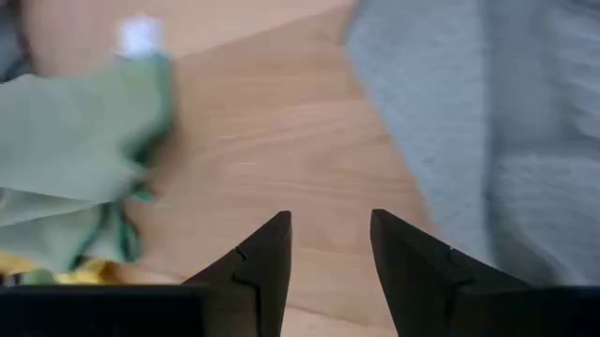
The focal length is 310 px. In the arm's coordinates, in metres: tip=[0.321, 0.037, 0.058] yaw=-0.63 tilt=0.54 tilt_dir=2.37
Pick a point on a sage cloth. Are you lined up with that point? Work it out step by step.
Sage cloth: pixel (82, 123)
Spot straight below the gripper: (387, 171)
Offset right in the picture ≈ -0.253 m
Offset up in the picture ≈ 0.015 m
Picture right, in the arm's axes = (cos(yaw), sin(yaw)) = (cos(-0.63), sin(-0.63)) = (0.808, -0.589)
Picture up, in the arm's axes = (-sin(yaw), cos(yaw)) = (0.589, 0.808)
Move = offset right × picture right + offset up × picture up = -0.253 × (0.808, -0.589) + 0.015 × (0.589, 0.808) = (-0.196, 0.161) m
Goal = tip + move = (0.321, 0.037) + (-0.196, 0.161) = (0.125, 0.198) m
Distance to move = √((-0.196)² + 0.161²) = 0.254 m
Lined up (within 0.02 m)? 0.254 ≥ 0.02, so no
